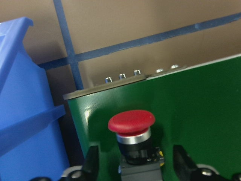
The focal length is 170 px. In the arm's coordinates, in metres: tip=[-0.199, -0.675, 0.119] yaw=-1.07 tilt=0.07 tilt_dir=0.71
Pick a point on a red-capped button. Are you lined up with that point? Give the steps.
Red-capped button: pixel (131, 122)
Where the gripper would land: (134, 153)
Offset right in the picture ≈ -0.002 m
Offset up in the picture ≈ 0.031 m
Picture right, in the arm's axes = (cos(yaw), sin(yaw)) = (cos(-1.07), sin(-1.07)) = (0.480, -0.877)
Picture up, in the arm's axes = (-sin(yaw), cos(yaw)) = (0.877, 0.480)
Move = offset right × picture right + offset up × picture up = -0.002 × (0.480, -0.877) + 0.031 × (0.877, 0.480) = (0.026, 0.017) m
Goal = tip + move = (-0.199, -0.675) + (0.026, 0.017) = (-0.173, -0.658) m
Length of the move = √(0.026² + 0.017²) = 0.031 m
Lined up (within 0.02 m)? 0.031 ≥ 0.02, so no
